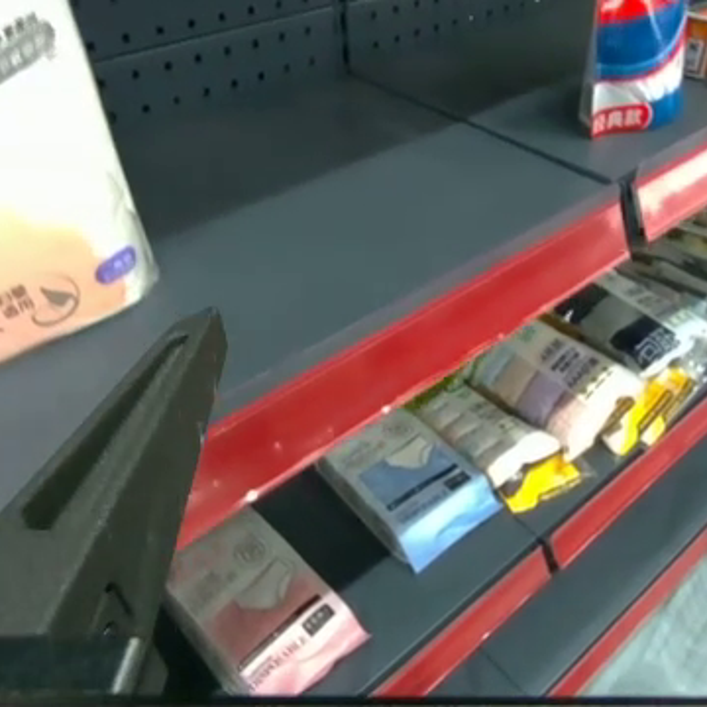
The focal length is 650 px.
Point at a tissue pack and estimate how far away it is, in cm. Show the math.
Position in the image: (268, 625)
Opposite edges: (198, 651), (312, 571)
Size in the image = √((312 - 198)² + (651 - 571)²) = 139 px
Real size ≈ 12.6 cm
Distance from the camera = focal length · real size / size in the image = 650 · 12.6 / 139 = 58.9 cm
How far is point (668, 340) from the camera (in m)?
0.78
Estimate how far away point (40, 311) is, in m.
0.30
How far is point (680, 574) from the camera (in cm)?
110.9
